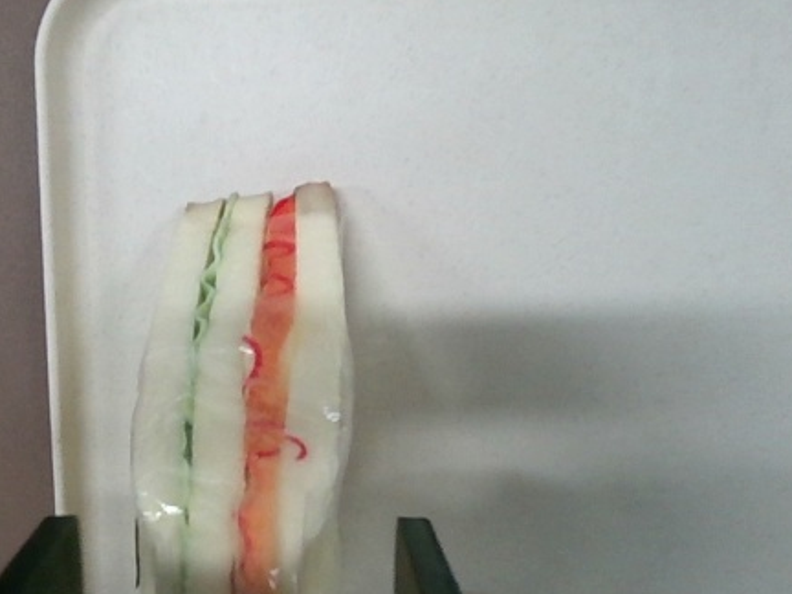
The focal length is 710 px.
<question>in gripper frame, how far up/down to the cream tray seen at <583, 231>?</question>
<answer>up: 6.8 cm</answer>
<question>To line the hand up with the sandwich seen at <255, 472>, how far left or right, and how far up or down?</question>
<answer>right: 0.4 cm / up: 2.1 cm</answer>
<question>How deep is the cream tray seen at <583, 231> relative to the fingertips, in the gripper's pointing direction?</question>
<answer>around 6.0 cm</answer>
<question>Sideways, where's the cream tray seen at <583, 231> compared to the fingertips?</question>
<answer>right: 9.9 cm</answer>
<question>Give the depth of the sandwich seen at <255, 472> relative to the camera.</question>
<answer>around 15.0 cm</answer>
